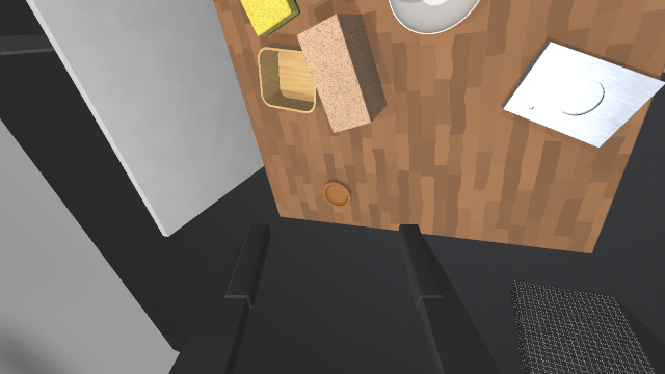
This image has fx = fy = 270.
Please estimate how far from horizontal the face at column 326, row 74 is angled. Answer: 0 degrees
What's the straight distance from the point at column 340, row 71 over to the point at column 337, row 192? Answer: 26.7 cm
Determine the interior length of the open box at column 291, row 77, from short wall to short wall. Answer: 9.3 cm
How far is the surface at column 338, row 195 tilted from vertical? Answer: 88 degrees
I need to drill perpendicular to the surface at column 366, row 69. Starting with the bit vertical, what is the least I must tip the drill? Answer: 90 degrees
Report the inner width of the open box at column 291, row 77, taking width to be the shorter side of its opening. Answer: 8.2 cm
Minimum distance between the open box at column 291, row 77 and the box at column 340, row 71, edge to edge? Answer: 0.7 cm
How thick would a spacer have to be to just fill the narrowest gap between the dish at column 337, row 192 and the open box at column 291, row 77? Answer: 14.9 cm
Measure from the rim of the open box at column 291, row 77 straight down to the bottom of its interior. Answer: 5.3 cm
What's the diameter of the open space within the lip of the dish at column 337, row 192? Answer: 5.1 cm
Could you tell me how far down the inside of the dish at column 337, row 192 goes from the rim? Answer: 0.8 cm
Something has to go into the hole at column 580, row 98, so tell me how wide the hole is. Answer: 4.2 cm
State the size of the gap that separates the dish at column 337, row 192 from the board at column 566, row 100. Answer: 28.2 cm
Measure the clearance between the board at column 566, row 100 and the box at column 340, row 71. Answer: 15.8 cm
